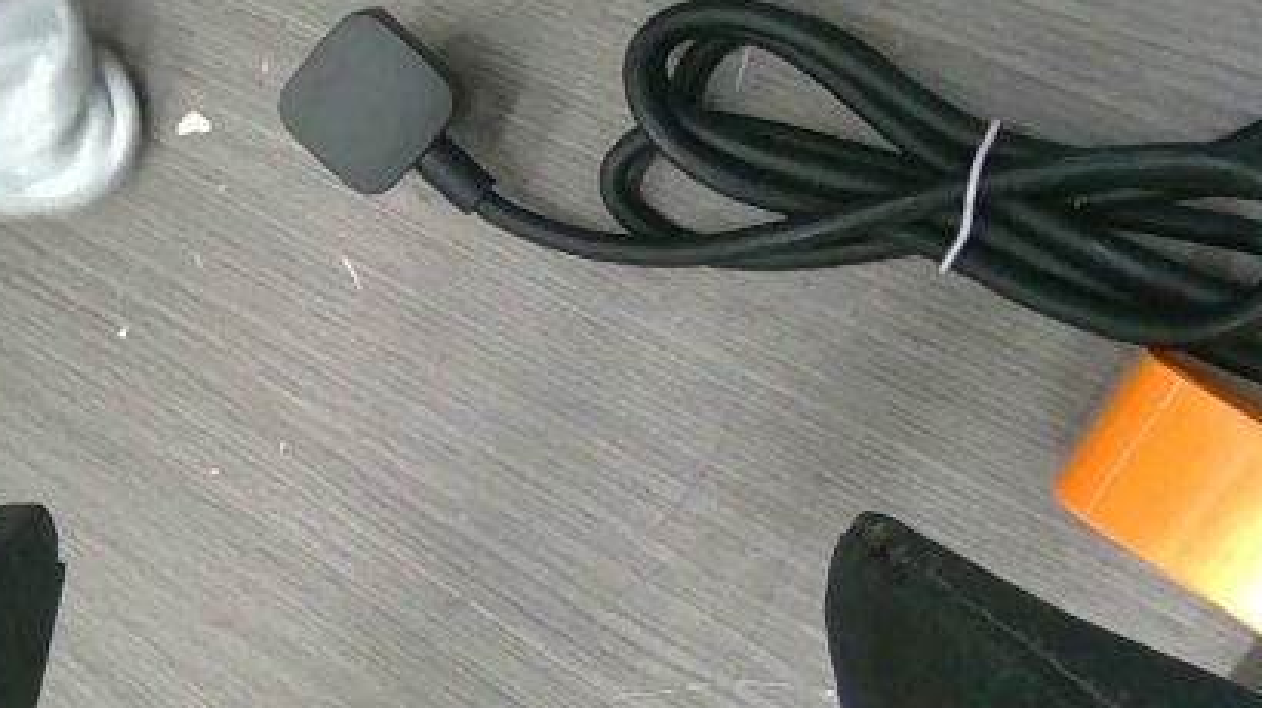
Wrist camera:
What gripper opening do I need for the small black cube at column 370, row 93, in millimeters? 35 millimeters
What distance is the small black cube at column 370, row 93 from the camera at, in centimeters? 30.6 centimeters
